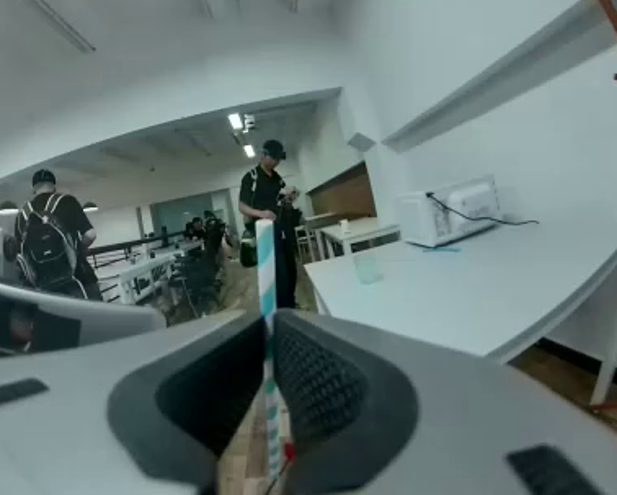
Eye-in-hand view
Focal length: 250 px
**Give me the range from the camera to point column 392, row 115.**
roughly 1.75 metres

**Give me the range from the camera to point column 359, row 95.**
roughly 2.03 metres

**Give me the range from the camera to the straw at column 266, row 280.**
roughly 0.11 metres

**Give me the range from the camera to point column 213, row 26.**
roughly 1.76 metres

**Give me the range from the camera to point column 191, row 5.**
roughly 1.59 metres

**Give me the range from the camera to point column 462, row 335.**
roughly 0.46 metres

**What depth does the camera see point column 386, row 162 at?**
roughly 2.14 metres

